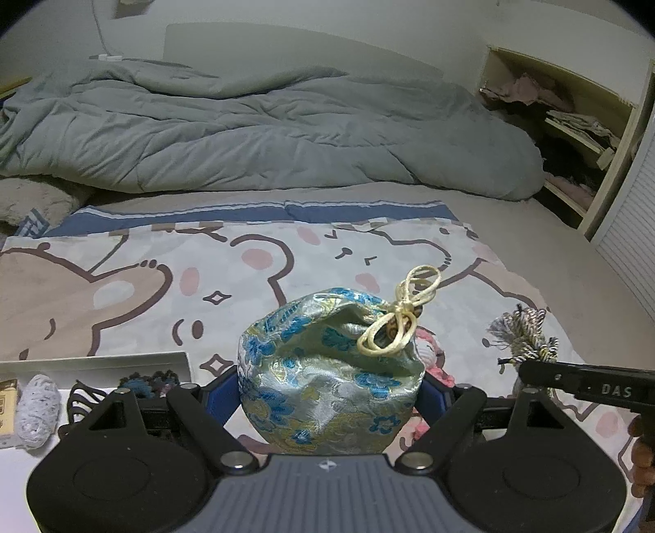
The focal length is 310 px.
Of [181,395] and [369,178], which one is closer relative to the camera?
[181,395]

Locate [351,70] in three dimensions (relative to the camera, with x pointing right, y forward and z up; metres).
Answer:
(0.094, 0.920, 0.865)

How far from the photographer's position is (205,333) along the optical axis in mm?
335

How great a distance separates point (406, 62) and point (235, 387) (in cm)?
138.6

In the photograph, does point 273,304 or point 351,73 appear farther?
point 351,73

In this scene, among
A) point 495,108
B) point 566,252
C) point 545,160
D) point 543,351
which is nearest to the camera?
point 543,351

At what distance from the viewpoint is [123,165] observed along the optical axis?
0.467 metres

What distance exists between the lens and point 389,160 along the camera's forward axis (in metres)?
0.730

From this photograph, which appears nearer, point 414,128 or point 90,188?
point 90,188

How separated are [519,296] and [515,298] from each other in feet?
0.042

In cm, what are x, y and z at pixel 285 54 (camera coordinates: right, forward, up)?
(-14.5, 81.9, 86.1)

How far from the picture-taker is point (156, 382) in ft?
0.742

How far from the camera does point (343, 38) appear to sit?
0.838 m

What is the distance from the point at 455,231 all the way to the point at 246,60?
0.899 meters

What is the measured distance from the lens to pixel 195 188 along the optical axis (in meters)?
0.573

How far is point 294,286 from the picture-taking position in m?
0.416

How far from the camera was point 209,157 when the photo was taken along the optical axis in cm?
55.8

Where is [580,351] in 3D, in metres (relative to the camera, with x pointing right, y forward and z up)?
(0.507, 0.450, -0.103)

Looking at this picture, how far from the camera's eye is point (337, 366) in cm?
11.0

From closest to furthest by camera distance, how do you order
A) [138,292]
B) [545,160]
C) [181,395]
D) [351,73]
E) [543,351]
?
[181,395], [543,351], [138,292], [351,73], [545,160]

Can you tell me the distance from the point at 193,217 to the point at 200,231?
50 millimetres

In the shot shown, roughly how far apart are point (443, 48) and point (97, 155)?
139.3 centimetres
